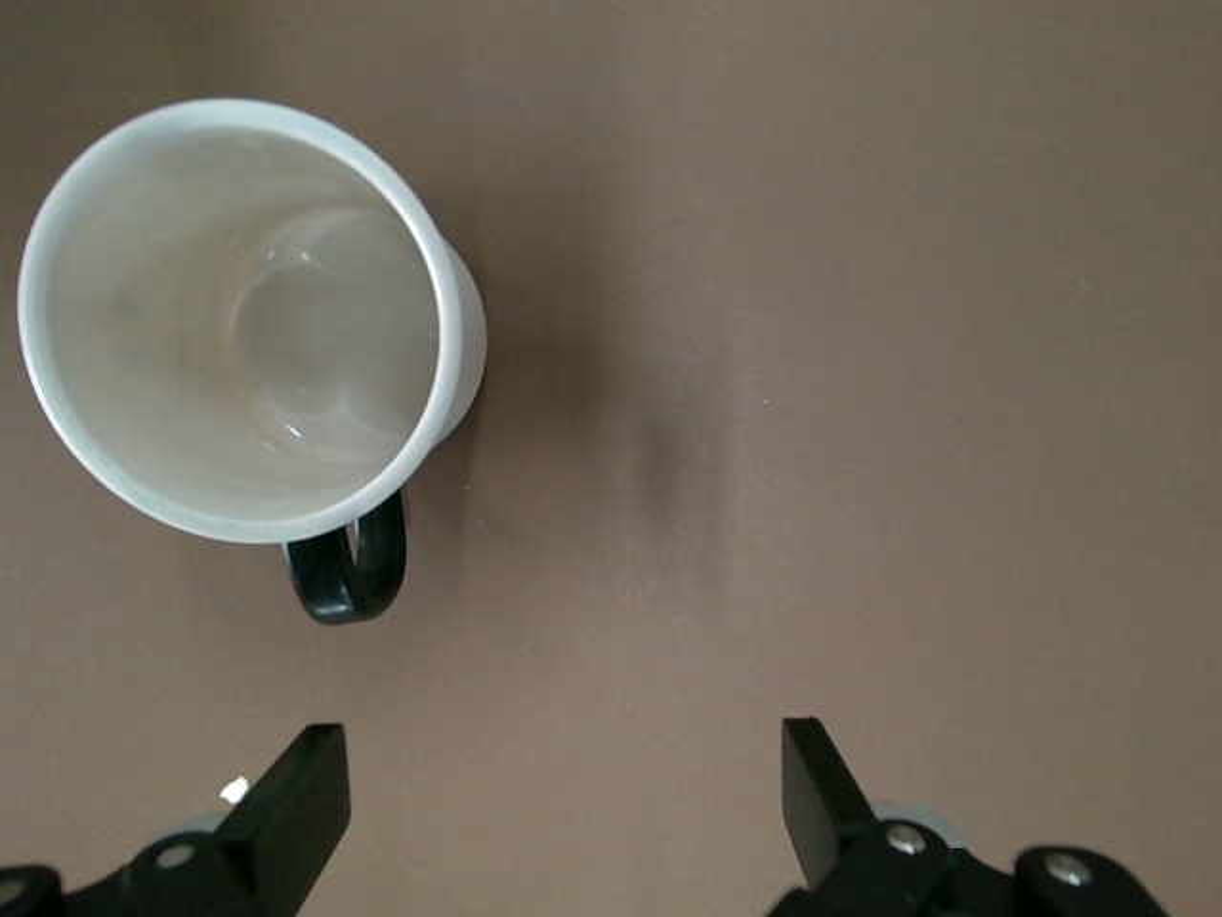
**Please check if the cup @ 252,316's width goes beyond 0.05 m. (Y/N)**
Y

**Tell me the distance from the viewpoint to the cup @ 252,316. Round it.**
24 cm

